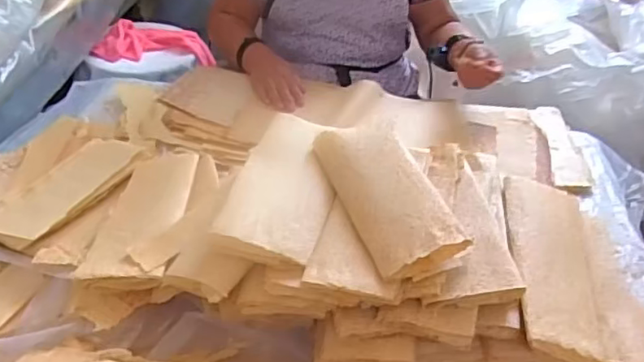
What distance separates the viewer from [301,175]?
0.802 meters

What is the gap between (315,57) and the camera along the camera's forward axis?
4.555ft

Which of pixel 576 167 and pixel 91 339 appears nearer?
pixel 91 339

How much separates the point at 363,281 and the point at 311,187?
0.559ft

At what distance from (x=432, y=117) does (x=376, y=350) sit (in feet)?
2.087

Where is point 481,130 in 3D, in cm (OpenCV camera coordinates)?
(31.7, -10.1, 120.1)

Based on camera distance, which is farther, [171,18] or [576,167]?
[171,18]

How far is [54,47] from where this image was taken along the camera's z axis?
4.099ft

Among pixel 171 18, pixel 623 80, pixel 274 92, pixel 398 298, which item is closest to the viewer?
pixel 398 298

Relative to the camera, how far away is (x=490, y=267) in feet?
2.240

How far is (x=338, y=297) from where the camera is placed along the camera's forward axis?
665 millimetres

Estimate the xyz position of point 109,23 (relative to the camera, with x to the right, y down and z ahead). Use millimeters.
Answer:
(-529, -393, 1495)

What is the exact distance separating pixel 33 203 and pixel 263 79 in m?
0.516

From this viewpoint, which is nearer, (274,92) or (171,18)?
(274,92)

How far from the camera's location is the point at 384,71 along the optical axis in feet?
4.842

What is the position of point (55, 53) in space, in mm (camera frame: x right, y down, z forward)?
(-568, -271, 1279)

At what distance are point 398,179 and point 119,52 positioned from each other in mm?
1008

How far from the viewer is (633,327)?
76.0cm

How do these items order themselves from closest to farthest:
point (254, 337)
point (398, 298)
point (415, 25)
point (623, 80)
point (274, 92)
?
point (398, 298) → point (254, 337) → point (274, 92) → point (415, 25) → point (623, 80)

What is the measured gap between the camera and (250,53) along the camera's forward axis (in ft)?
4.112

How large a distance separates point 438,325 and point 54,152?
71.1cm

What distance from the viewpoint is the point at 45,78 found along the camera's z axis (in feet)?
4.179

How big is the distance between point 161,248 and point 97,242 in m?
0.123
